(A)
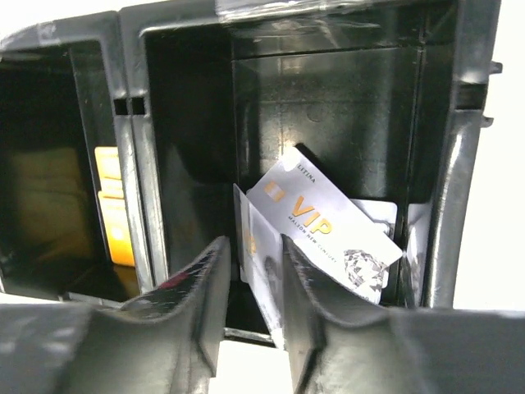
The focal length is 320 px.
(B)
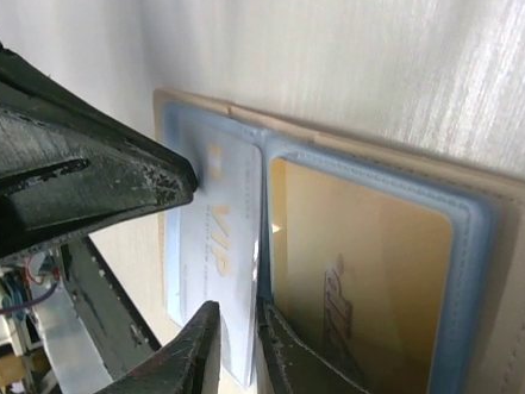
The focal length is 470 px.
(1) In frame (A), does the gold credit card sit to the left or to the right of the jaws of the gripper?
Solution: Left.
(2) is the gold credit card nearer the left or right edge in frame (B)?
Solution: Right.
